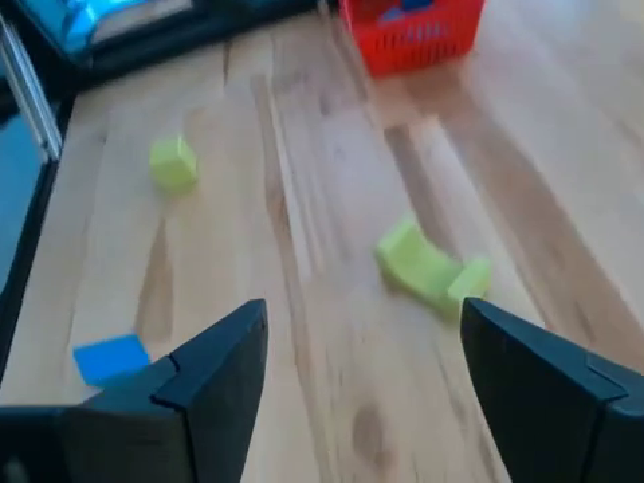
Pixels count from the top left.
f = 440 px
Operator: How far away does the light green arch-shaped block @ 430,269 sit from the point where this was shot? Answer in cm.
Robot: About 26.0 cm from the camera.
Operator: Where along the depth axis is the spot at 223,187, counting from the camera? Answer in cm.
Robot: Looks like 36.5 cm.
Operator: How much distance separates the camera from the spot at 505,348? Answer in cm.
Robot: Depth: 8.3 cm.
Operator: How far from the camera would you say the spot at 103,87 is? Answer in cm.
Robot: I'd say 51.0 cm.
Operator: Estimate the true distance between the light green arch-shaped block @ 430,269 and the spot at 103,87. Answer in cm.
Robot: Around 45.1 cm, point to point.
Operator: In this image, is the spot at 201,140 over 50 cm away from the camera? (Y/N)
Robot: N.
